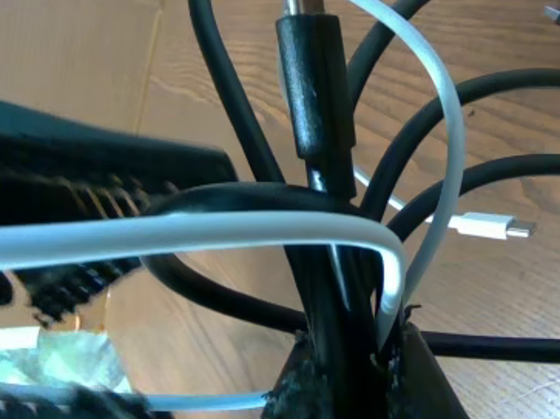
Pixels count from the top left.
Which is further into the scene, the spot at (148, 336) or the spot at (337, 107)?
spot at (148, 336)
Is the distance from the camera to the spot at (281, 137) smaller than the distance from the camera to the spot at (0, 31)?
yes
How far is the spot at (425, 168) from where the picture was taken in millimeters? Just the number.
312
